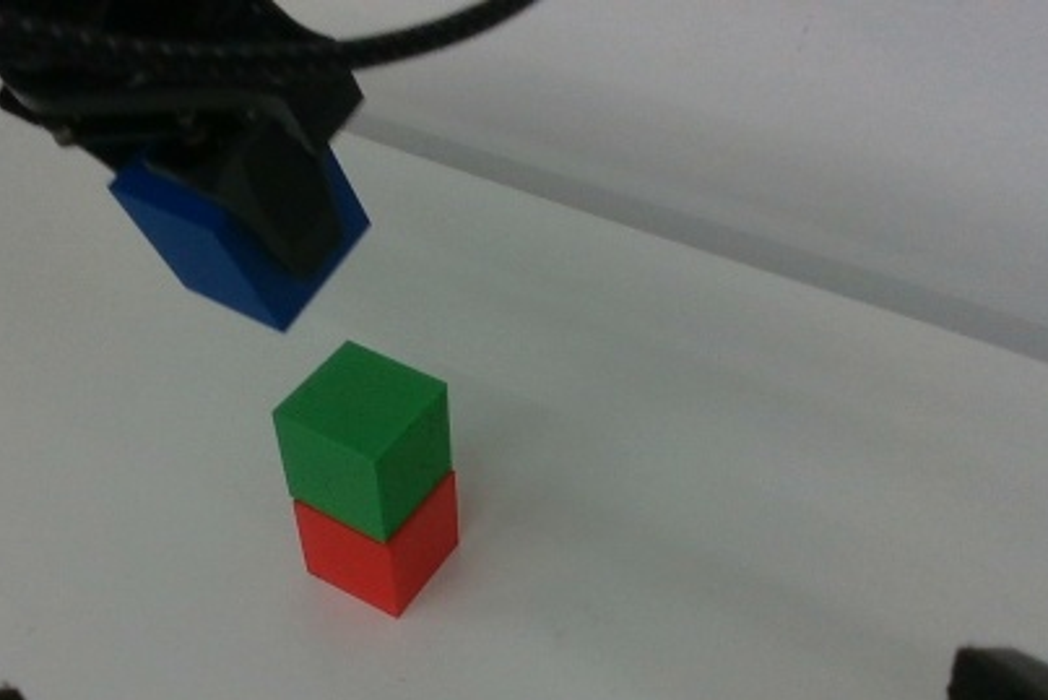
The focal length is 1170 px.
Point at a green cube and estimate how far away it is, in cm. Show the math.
Location: (362, 417)
Endpoints: (286, 399), (442, 477)
Apparent span = √((442 - 286)² + (477 - 399)²) = 174 px
Actual span ≈ 7.2 cm
Depth = focal length × actual span / apparent span = 1170 × 7.2 / 174 = 48.4 cm
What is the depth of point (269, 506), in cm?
55.2
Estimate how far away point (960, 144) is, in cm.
62.7
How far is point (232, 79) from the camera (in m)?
0.280
